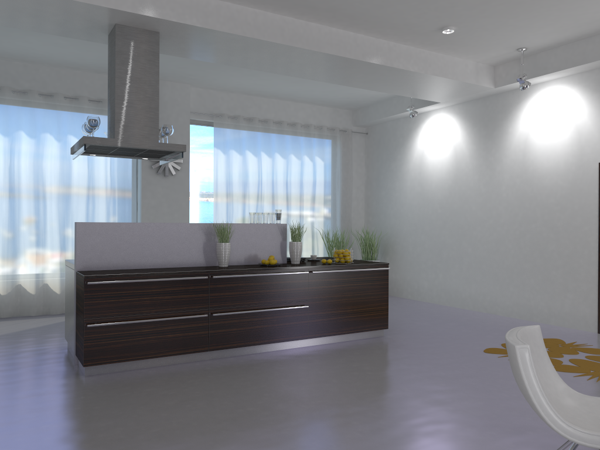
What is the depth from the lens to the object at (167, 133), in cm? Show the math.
Edges: (167, 124), (167, 143)
Actual size across the view ≈ 19.7 cm
Size in the image = 143 − 124 = 19 px
Focal length ≈ 520 px
Depth = focal length × actual size / size in the image = 520 × 19.7 / 19 = 539.2 cm
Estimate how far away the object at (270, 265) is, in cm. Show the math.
Edges: (260, 265), (281, 264)
Actual size across the view ≈ 21.7 cm
Size in the image = √((281 − 260)² + (265 − 264)²) = 21 px
Depth = focal length × actual size / size in the image = 520 × 21.7 / 21 = 537.3 cm
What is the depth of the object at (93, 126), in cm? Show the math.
Edges: (92, 116), (92, 136)
Actual size across the view ≈ 19.3 cm
Size in the image = 136 − 116 = 20 px
Depth = focal length × actual size / size in the image = 520 × 19.3 / 20 = 501.8 cm
